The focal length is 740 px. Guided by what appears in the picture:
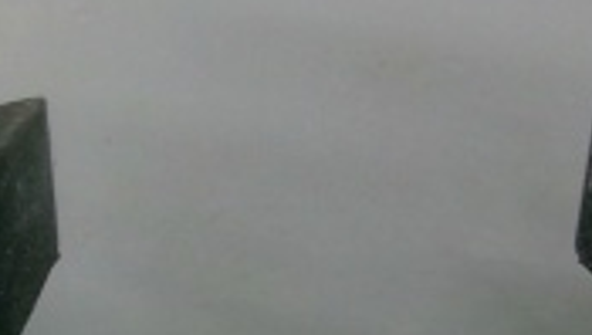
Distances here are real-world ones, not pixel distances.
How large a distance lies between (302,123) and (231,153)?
0.01m

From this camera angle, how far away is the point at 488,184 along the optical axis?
0.13 metres

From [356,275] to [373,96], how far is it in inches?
1.42

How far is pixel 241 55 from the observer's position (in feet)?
0.48

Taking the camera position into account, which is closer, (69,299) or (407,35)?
(69,299)

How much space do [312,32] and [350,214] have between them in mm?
42

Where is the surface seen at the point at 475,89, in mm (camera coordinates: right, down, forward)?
(34, -15, 140)

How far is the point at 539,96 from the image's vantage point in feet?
0.45

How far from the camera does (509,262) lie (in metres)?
0.12

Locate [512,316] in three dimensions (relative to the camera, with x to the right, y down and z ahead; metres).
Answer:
(0.033, 0.023, 0.117)

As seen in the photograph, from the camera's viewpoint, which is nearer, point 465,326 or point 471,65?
point 465,326

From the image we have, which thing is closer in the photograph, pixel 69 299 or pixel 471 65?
pixel 69 299

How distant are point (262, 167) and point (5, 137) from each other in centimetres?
5.9

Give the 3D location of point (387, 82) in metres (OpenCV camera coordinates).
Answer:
(0.017, -0.016, 0.142)

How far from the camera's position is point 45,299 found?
122mm

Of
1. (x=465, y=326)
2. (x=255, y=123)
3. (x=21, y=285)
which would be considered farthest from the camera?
(x=255, y=123)

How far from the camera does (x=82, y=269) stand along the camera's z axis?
124 mm

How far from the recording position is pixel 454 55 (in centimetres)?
14.4

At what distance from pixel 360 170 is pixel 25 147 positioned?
6.4 centimetres

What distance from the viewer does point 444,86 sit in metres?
0.14

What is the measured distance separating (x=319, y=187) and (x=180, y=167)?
0.03 m

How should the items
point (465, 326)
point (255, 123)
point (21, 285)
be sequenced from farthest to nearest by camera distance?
point (255, 123) > point (465, 326) > point (21, 285)

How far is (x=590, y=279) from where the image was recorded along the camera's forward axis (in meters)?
0.12
